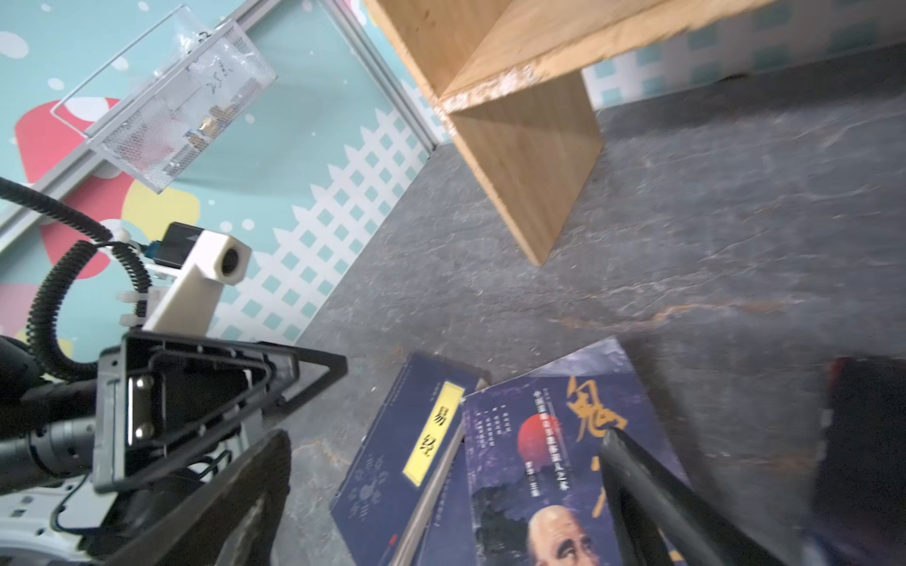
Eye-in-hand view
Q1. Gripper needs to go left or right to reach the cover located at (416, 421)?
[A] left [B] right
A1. [A] left

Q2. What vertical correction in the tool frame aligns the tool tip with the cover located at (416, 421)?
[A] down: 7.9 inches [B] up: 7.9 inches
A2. [A] down: 7.9 inches

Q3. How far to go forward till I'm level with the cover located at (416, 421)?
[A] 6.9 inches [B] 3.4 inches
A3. [A] 6.9 inches

